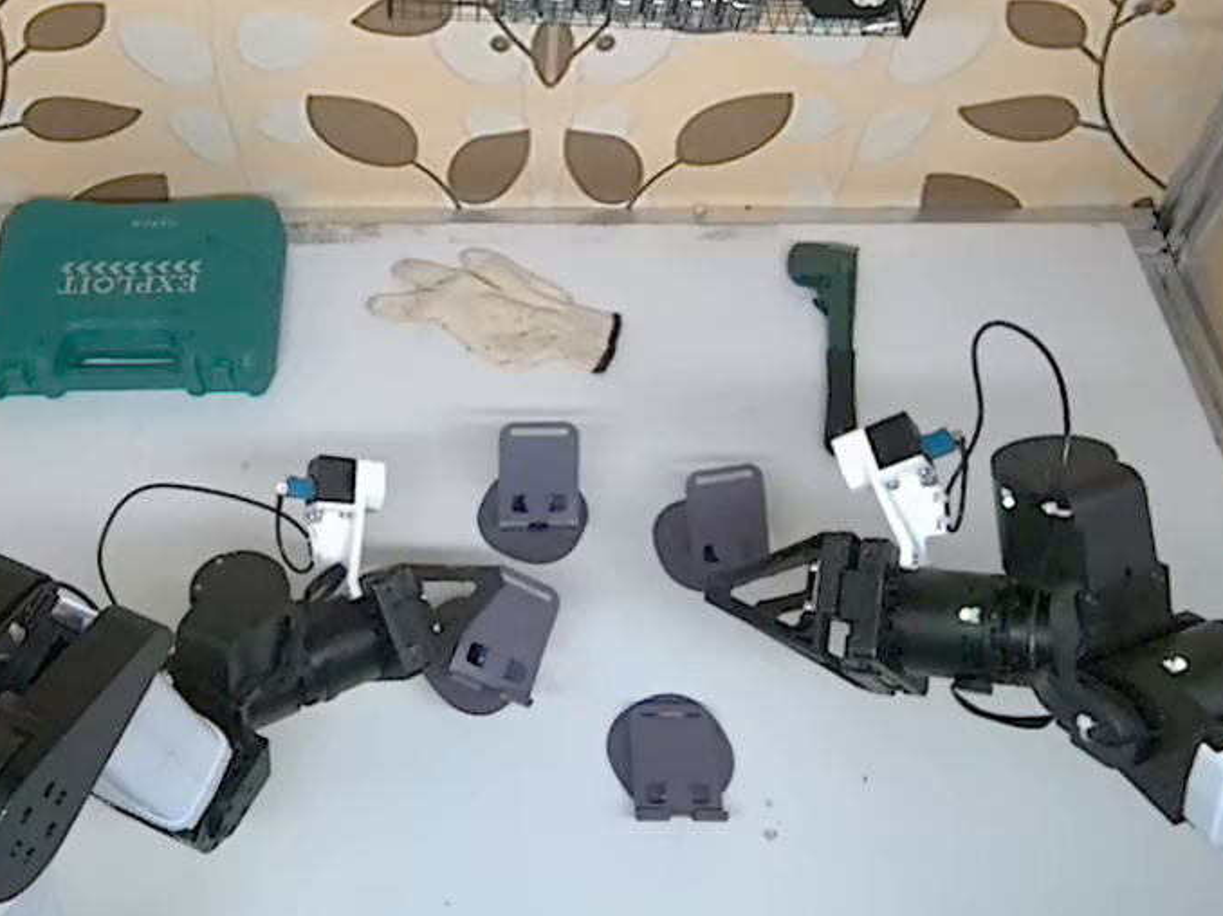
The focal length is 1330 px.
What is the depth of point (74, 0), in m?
1.099
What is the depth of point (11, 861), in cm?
49.7
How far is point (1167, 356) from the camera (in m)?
1.133
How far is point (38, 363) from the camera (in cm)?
106.6
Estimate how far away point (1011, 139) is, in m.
1.190
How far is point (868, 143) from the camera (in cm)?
120.2
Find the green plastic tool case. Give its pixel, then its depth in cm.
(80, 293), 111.3 cm
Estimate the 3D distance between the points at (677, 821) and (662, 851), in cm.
2.4
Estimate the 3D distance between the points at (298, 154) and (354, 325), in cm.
17.4
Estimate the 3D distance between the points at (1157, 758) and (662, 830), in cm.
36.6
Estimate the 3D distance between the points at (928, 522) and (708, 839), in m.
0.288
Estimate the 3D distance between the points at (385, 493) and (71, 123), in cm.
53.2
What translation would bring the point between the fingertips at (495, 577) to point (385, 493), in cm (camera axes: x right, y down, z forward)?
-7.1, -6.1, -3.7
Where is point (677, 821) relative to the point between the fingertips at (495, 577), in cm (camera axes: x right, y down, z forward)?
11.7, 15.3, -3.0
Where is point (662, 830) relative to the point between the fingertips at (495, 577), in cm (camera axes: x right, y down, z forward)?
10.9, 16.1, -2.1
